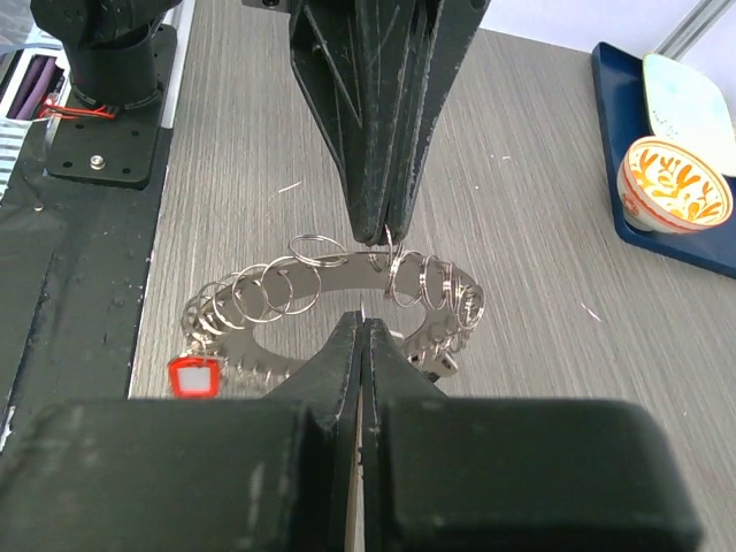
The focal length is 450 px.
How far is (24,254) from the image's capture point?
0.297 metres

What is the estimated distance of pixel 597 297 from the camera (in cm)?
41.7

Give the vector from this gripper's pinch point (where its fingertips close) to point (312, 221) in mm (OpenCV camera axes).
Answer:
(-45, -63, 225)

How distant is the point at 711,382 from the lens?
15.83 inches

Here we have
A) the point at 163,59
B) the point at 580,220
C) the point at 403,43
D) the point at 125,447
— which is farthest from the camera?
the point at 580,220

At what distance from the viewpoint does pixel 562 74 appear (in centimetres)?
60.3

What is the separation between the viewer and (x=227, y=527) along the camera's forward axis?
29 mm

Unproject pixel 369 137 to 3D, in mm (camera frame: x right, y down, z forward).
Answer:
(0, -42, 137)

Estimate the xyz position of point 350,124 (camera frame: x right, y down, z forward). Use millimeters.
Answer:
(-7, -51, 151)

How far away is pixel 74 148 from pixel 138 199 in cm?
6.2

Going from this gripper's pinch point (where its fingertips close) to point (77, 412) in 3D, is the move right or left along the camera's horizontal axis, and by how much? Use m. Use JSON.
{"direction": "left", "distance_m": 0.019}

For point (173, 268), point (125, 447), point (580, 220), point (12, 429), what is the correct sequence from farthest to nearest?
point (580, 220) → point (173, 268) → point (12, 429) → point (125, 447)

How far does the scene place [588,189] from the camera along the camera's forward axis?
0.494 m

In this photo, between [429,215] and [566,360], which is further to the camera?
[429,215]

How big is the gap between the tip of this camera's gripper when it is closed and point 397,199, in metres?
0.045

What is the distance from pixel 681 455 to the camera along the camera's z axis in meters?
0.356

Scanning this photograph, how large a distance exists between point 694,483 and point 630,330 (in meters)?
0.128

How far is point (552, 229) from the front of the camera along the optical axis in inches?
17.58

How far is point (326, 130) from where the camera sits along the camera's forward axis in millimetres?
161

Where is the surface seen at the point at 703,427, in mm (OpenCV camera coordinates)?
(281, 128, 375)

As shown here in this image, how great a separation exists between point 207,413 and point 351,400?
0.049 metres

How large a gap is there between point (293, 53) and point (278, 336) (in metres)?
0.202

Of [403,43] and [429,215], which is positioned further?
[429,215]

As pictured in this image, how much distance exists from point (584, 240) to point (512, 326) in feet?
0.476

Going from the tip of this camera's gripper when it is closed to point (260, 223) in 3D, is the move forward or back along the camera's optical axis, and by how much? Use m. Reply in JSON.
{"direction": "forward", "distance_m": 0.211}

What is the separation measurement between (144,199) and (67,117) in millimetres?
92
